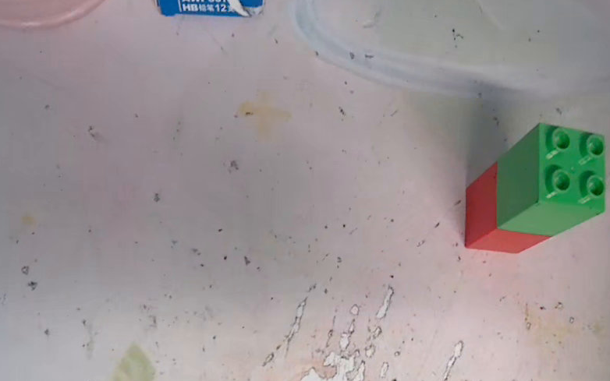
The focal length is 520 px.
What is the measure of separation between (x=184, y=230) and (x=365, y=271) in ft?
0.28

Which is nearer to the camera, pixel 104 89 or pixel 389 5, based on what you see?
pixel 104 89

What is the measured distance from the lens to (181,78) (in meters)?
0.28

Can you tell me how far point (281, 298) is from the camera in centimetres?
25.6

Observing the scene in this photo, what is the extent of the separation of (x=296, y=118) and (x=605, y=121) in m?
0.18

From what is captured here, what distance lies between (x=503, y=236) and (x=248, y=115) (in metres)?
0.14

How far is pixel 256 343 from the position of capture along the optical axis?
0.25m

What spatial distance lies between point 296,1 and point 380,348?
171 millimetres

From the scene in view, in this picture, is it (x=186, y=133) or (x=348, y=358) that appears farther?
(x=186, y=133)

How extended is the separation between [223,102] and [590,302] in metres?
0.22

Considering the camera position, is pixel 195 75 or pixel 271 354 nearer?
pixel 271 354

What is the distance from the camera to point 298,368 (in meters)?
0.25

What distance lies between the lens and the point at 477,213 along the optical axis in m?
0.26

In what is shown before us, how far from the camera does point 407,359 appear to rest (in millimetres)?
252

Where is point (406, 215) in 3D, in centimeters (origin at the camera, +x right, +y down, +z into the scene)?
(5.4, 1.3, 27.4)

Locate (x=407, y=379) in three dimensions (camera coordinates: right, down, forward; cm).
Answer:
(5.1, 8.9, 24.9)

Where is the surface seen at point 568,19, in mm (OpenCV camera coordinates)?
(159, -95, 318)

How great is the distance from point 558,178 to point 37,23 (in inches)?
9.23

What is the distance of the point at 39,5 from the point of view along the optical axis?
0.27 m

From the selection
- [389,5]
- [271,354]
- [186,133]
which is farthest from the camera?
[389,5]

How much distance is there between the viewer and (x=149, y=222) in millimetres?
261

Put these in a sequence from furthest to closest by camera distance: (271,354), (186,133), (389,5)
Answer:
(389,5)
(186,133)
(271,354)

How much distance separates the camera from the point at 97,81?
27.8 cm
